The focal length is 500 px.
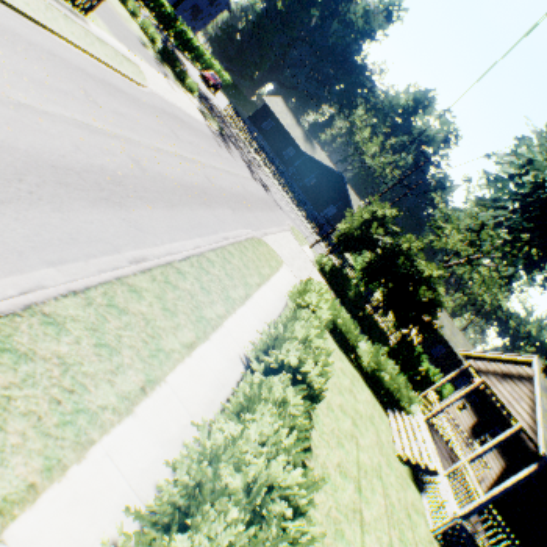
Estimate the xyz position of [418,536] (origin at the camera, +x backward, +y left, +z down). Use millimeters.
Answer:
(-15929, -4323, 7752)

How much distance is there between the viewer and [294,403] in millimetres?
10508

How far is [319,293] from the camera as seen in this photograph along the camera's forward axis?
21.3m

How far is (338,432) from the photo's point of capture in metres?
15.5

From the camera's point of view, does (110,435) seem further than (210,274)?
No

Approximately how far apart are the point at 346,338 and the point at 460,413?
13735 millimetres

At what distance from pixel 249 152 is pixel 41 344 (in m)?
45.1

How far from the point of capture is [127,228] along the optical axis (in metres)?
11.2

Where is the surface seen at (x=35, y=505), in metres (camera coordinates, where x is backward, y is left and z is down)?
(-5.05, 2.28, 2.18)

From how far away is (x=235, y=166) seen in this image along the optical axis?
33.4 metres

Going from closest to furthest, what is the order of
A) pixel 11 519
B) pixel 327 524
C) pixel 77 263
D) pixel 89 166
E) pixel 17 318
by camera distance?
pixel 11 519
pixel 17 318
pixel 77 263
pixel 327 524
pixel 89 166

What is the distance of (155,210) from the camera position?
13680 millimetres

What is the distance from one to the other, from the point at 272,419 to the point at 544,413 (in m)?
13.1

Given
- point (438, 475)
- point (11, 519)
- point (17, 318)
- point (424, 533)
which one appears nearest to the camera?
point (11, 519)

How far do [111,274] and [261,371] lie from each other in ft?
15.3

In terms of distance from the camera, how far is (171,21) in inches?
2102

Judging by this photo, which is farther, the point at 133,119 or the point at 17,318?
the point at 133,119

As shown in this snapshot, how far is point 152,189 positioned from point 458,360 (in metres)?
60.2

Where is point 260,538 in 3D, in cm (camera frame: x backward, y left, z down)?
(-565, 14, 277)

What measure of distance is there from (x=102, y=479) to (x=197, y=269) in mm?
7703

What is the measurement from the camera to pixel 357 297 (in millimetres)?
37219

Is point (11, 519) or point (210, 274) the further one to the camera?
point (210, 274)

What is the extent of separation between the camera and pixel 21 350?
604 centimetres
